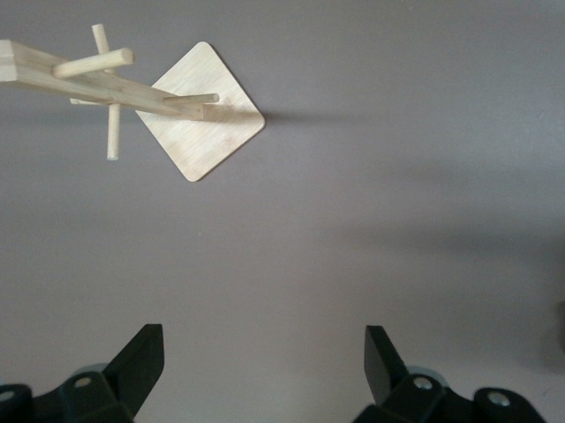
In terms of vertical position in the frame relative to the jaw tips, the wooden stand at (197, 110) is further up.
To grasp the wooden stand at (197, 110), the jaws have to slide left.
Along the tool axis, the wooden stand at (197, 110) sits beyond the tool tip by 36 cm.
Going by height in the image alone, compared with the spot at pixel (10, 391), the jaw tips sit higher.
